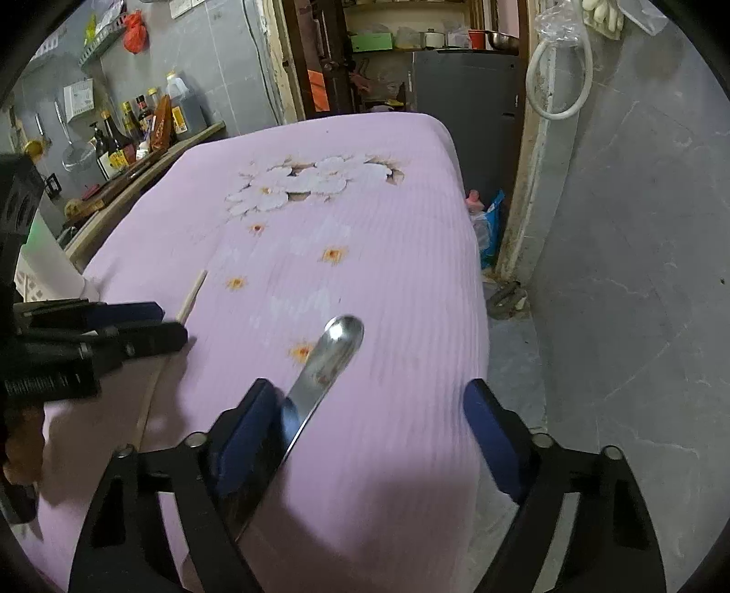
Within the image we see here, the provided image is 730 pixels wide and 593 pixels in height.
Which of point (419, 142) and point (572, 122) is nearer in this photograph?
point (419, 142)

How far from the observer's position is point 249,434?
82mm

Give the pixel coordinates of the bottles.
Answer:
[136, 127]

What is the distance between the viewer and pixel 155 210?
0.287m

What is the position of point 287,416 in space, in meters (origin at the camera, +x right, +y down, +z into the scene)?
(-0.033, 0.046, 0.108)

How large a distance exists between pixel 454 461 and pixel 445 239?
0.130 metres

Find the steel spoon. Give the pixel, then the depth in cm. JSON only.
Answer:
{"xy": [329, 356], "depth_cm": 12.4}

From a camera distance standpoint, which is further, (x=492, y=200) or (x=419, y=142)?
(x=492, y=200)

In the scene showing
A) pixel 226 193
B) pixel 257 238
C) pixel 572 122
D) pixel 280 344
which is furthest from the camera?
pixel 572 122

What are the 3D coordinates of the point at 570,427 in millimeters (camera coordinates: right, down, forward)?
(545, 322, 550)

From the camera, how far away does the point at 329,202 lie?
213mm

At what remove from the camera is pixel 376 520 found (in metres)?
0.079

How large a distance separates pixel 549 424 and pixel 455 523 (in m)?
0.849

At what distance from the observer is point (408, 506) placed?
8.2 centimetres

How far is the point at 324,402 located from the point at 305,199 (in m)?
0.181

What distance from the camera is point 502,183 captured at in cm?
106.1

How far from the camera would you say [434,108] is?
0.856 meters

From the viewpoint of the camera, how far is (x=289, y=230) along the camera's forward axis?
0.618ft

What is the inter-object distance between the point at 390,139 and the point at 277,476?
34.2 cm
